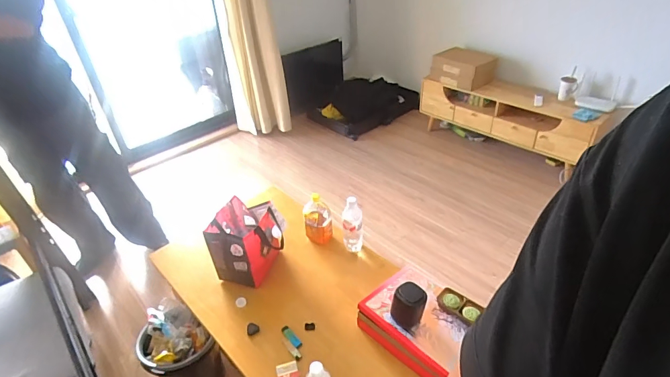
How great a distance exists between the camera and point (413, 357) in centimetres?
100.1

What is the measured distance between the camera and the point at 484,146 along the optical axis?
2.521 metres

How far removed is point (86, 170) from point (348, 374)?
4.791ft

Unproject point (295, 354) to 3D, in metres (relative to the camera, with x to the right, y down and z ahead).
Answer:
(-0.109, 0.463, 1.075)

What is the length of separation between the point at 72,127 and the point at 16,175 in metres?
0.311

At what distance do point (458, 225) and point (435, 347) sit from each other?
110.6 centimetres

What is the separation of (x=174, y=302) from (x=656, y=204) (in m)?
1.472

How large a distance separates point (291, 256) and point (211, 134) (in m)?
1.397

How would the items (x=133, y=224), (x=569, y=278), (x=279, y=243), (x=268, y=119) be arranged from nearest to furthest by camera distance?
(x=569, y=278) → (x=279, y=243) → (x=133, y=224) → (x=268, y=119)

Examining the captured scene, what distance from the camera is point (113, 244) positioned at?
6.792 feet

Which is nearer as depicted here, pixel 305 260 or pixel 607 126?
pixel 305 260

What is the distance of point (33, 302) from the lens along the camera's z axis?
1.403 m

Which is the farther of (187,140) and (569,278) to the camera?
(187,140)

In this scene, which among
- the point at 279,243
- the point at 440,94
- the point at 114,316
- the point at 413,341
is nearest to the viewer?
the point at 413,341

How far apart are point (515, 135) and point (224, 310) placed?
180.5 centimetres

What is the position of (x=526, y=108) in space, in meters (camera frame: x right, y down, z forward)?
(1.094, -0.458, 2.205)

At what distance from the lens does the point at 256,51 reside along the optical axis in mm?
2633

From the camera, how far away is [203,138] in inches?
94.26

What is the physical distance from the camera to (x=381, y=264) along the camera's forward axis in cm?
130.3

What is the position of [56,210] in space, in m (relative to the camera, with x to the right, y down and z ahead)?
(-1.304, 0.102, 1.806)

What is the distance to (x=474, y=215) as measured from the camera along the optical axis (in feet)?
6.721

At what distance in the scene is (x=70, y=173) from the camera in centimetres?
180.5

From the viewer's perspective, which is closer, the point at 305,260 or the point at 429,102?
the point at 305,260
